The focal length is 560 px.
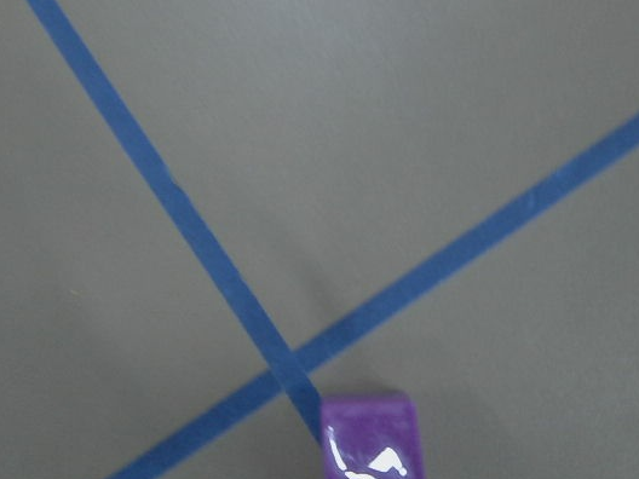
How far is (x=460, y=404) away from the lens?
0.204 meters

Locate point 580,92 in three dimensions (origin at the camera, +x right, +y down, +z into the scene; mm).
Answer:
(100, -56, 216)

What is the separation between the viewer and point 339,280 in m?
0.210

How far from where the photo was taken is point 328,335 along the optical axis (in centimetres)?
20.8

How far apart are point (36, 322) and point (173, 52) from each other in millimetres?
117

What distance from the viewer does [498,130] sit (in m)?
0.215

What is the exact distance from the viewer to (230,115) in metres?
0.219

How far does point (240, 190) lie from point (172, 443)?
0.316 ft

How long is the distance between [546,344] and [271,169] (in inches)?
4.70

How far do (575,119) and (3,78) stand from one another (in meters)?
0.226

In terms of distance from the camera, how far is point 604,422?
7.97 inches

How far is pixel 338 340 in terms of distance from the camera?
8.18 inches

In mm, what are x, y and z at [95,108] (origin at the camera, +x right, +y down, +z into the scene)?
(-89, -52, 220)

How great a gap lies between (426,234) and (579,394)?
7.8cm

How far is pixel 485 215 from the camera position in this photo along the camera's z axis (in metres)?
0.212

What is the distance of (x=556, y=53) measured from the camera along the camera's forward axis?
8.60 inches

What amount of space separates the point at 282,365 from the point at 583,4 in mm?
182

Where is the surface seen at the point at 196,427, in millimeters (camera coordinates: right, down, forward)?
(-45, 68, 205)
